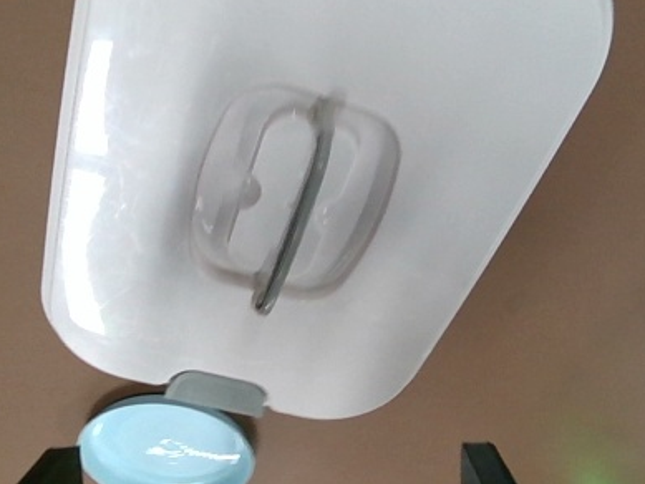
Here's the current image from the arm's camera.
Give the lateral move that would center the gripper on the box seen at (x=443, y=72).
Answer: 72 millimeters to the right
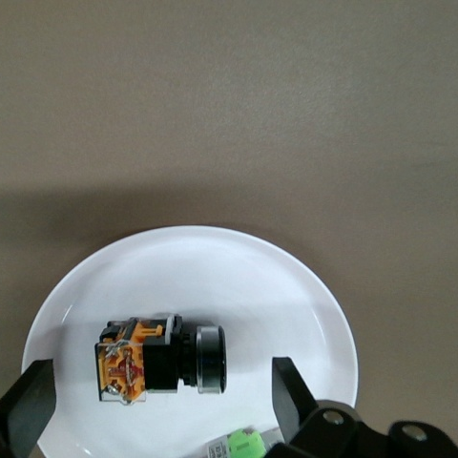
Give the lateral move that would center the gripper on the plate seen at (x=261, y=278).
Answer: 52 millimeters to the right
